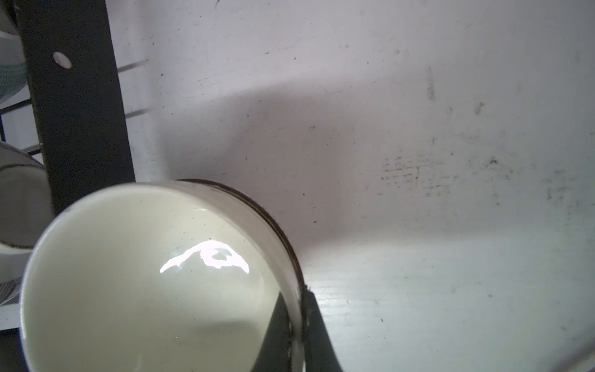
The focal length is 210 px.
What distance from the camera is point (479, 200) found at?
137mm

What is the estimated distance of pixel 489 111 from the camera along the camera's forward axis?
0.447ft

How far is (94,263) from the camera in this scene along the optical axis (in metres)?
0.094

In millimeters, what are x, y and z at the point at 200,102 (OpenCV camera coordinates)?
(-75, -59, 164)

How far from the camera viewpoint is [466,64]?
13.8 centimetres

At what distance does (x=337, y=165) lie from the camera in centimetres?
15.0

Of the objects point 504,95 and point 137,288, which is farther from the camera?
point 504,95

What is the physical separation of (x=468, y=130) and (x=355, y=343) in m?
0.158

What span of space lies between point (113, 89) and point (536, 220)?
29.1 centimetres

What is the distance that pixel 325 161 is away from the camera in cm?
15.2

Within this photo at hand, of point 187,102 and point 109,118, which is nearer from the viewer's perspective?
point 109,118

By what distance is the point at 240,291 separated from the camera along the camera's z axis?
0.412ft

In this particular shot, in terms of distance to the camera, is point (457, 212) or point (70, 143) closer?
point (70, 143)

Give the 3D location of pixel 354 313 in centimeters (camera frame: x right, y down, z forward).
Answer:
(4.1, 8.8, 15.0)

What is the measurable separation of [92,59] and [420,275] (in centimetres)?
25.3

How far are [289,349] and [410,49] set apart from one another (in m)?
0.175

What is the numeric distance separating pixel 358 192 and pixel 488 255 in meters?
0.091

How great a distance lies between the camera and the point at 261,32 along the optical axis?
15.7 centimetres

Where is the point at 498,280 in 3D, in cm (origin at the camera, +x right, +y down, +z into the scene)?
(13.2, 6.0, 13.6)

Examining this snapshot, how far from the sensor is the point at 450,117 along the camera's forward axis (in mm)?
140

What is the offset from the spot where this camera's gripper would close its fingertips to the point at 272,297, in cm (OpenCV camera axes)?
(-1.3, 1.0, 2.3)

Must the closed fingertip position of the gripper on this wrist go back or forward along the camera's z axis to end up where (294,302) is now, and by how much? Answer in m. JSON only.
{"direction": "back", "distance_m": 0.017}

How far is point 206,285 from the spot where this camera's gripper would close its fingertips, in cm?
6.2

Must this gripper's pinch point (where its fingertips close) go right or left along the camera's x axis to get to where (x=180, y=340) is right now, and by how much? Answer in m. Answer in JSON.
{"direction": "left", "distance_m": 0.066}

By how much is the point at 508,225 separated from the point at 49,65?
0.281m
